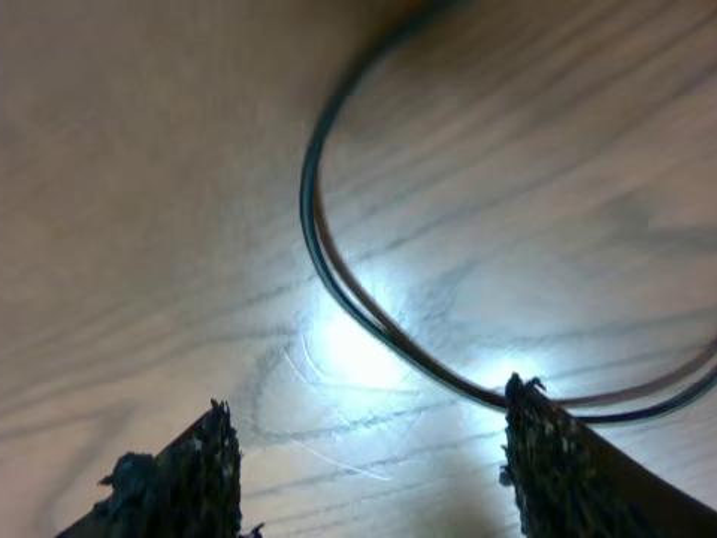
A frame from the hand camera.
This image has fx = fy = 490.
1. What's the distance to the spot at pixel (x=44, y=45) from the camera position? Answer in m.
0.159
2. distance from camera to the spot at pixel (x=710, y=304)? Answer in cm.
16.7
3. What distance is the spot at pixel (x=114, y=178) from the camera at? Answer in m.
0.174
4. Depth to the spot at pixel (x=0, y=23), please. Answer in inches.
6.2
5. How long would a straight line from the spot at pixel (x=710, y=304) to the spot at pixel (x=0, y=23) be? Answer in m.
0.259
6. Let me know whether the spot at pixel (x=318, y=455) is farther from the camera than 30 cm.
no
